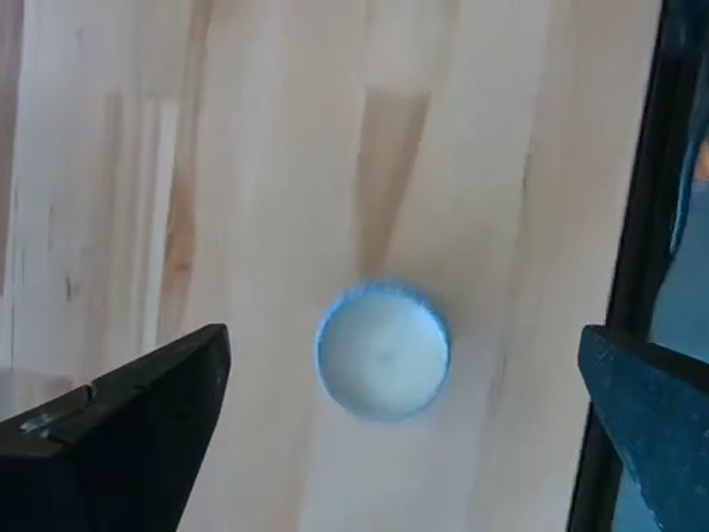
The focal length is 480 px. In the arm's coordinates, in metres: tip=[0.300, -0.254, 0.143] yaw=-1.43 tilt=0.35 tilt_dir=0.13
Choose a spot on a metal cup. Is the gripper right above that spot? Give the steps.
Metal cup: at (381, 348)
Where the gripper would land: (383, 313)
Error right in the image: about 0.000 m
Error up in the image: about -0.016 m
Image right, in the arm's axes = (cos(yaw), sin(yaw)) = (cos(-1.43), sin(-1.43)) = (0.140, -0.990)
Image up, in the arm's axes = (-sin(yaw), cos(yaw)) = (0.990, 0.140)
Move = error right * image right + error up * image up = 0.000 * (0.140, -0.990) + (-0.016) * (0.990, 0.140) = (-0.016, -0.002) m
Target = tip + move = (0.300, -0.254) + (-0.016, -0.002) = (0.284, -0.256) m
Distance to move = sqrt((-0.016)^2 + (-0.002)^2) = 0.016 m
Lined up (within 0.02 m)? 0.016 < 0.02, so yes
